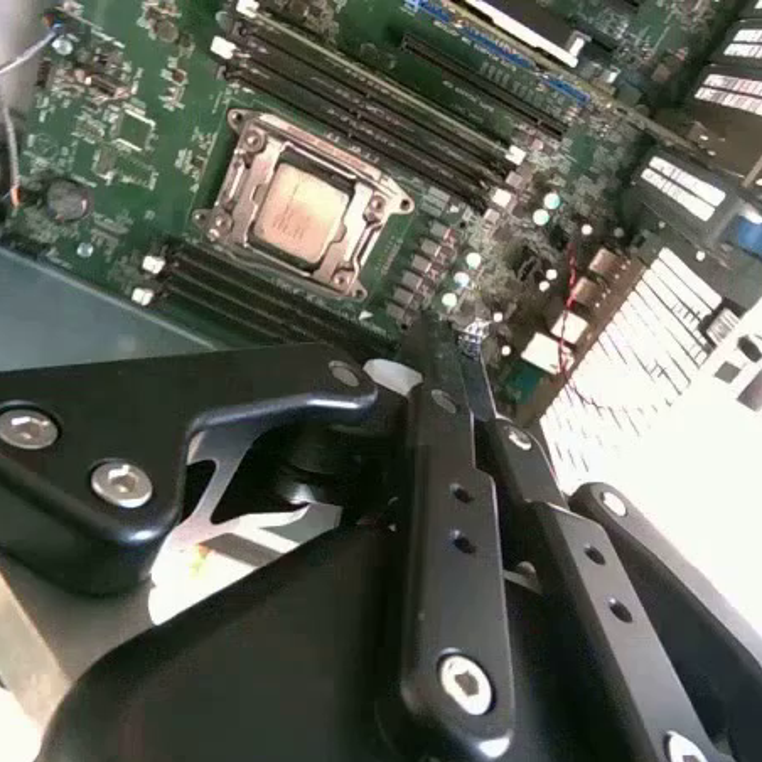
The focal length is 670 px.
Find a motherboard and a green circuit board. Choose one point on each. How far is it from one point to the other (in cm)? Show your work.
Motherboard: pixel (273, 169), depth ≈ 22.0 cm
Green circuit board: pixel (127, 122), depth ≈ 21.5 cm
Gap in the image plane ≈ 4.9 cm
Depth gap = 22.0 − 21.5 = 0.5 cm
Straight-line distance = √(gap in the image plane² + depth gap²) = √(4.9² + 0.5²) = 4.9 cm
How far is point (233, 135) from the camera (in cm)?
21.5
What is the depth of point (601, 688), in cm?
7.2
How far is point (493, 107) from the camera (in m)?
0.21
